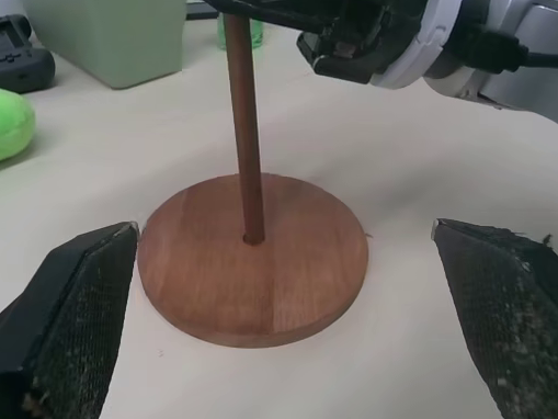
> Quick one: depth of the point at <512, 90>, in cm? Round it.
roughly 21cm
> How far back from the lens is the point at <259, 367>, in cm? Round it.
roughly 21cm
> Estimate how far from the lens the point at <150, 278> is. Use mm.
roughly 238mm
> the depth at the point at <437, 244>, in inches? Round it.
roughly 4in
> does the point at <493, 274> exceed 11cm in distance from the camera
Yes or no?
no
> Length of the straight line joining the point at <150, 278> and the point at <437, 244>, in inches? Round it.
roughly 7in
